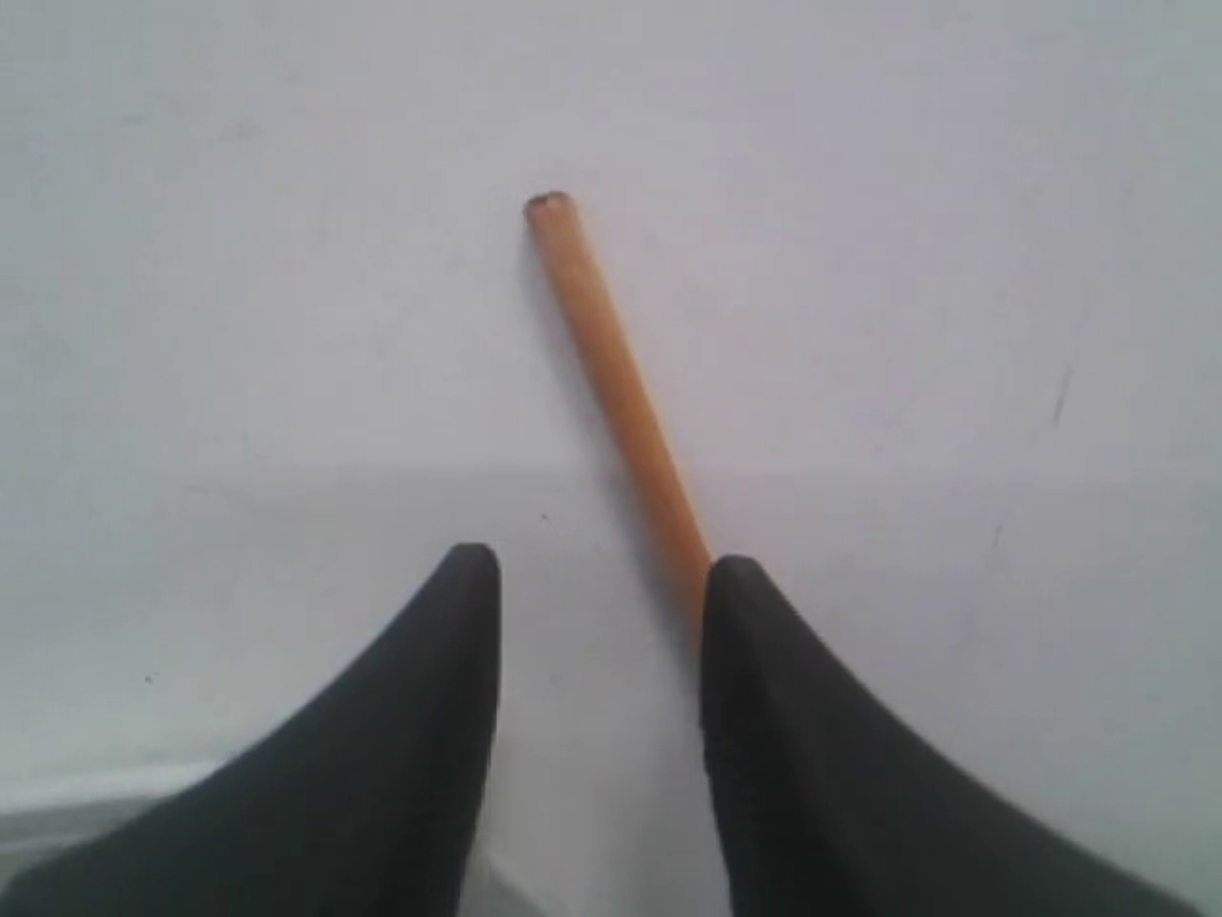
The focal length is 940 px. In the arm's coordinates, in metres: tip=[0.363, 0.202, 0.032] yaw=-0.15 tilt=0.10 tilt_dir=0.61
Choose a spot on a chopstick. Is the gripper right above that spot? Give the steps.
Chopstick: at (608, 383)
Spot straight below the gripper: (588, 566)
Offset right in the image ~ 0.002 m
Offset up in the image ~ 0.031 m
Image right, in the arm's axes = (cos(yaw), sin(yaw)) = (cos(-0.15), sin(-0.15)) = (0.989, -0.149)
Image up, in the arm's axes = (-sin(yaw), cos(yaw)) = (0.149, 0.989)
Move = offset right * image right + offset up * image up = 0.002 * (0.989, -0.149) + 0.031 * (0.149, 0.989) = (0.007, 0.030) m
Goal = tip + move = (0.363, 0.202) + (0.007, 0.030) = (0.370, 0.232) m
Length of the move = sqrt(0.007**2 + 0.030**2) = 0.031 m
Lined up (within 0.02 m)? 0.031 >= 0.02, so no
